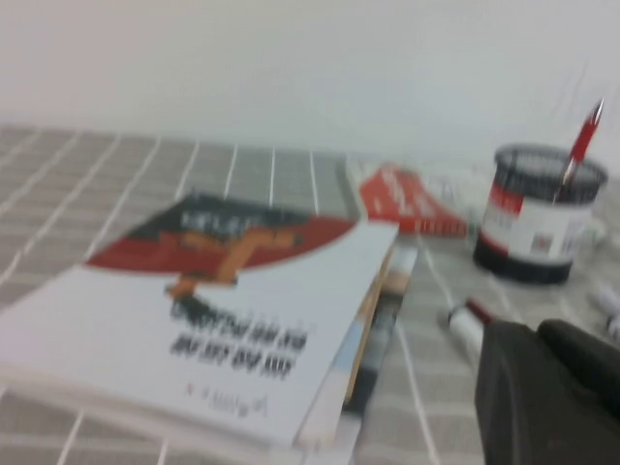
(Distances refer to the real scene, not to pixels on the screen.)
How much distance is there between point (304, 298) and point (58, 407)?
0.563 feet

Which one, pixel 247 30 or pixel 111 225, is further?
pixel 247 30

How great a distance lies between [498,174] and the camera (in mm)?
500

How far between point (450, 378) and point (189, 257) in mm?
219

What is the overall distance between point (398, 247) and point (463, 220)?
0.300 feet

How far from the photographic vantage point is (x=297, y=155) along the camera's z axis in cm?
75.3

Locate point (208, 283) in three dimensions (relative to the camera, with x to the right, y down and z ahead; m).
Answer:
(-0.070, 0.032, 0.433)

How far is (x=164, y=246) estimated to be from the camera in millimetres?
482

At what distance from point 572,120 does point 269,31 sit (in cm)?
39.9

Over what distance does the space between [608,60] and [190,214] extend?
0.542 meters

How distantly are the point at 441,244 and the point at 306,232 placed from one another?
0.443 feet

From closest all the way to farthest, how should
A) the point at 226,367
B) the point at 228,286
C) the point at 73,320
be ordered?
1. the point at 226,367
2. the point at 73,320
3. the point at 228,286

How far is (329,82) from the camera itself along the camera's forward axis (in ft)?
2.415

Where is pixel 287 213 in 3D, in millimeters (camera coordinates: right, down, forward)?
(-16, -26, 556)

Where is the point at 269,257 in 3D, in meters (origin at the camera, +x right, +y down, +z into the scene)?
(-0.028, 0.014, 0.474)

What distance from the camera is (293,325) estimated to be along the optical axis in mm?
387

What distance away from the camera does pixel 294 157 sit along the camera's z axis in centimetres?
74.4

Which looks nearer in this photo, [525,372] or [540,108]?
[525,372]

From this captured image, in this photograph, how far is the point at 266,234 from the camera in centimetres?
51.1

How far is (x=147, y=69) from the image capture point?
73.1 centimetres

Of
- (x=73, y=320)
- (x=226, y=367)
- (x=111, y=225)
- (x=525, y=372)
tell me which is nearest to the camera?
(x=525, y=372)

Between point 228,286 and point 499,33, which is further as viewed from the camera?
point 499,33

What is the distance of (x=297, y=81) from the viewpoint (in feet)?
2.416
